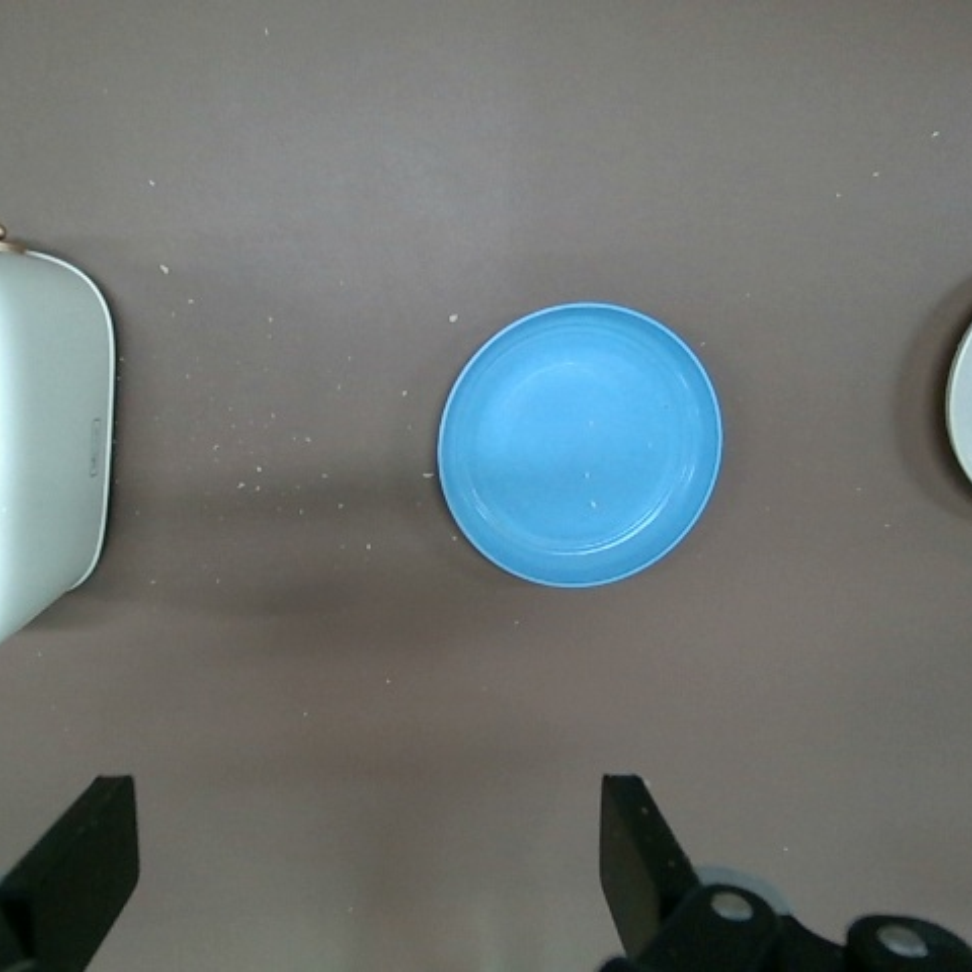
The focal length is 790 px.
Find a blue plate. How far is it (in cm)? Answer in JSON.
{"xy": [580, 440], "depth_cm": 55.9}
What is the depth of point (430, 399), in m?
0.553
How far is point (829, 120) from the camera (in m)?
0.526
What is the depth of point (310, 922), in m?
0.642
